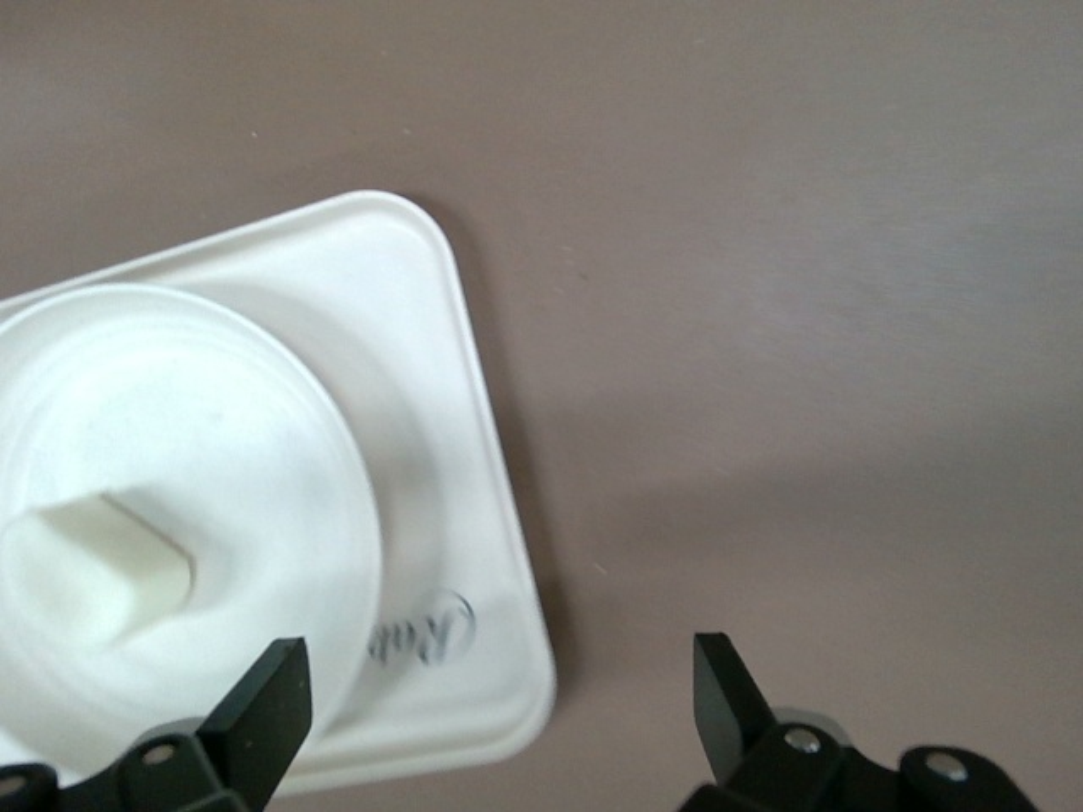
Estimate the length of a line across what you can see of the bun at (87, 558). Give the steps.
True size: about 5.7 cm
Edge pixels: (61, 505), (126, 635)
Size in pixels = sqrt((126 - 61)^2 + (635 - 505)^2) = 145 px
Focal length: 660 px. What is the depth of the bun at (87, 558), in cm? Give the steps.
Depth = focal length * true size / size in pixels = 660 * 5.7 / 145 = 25.9 cm
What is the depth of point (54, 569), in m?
0.237
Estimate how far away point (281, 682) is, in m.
0.133
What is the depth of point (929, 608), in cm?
23.3
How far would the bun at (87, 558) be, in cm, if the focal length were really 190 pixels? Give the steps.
Depth = focal length * true size / size in pixels = 190 * 5.7 / 145 = 7.5 cm
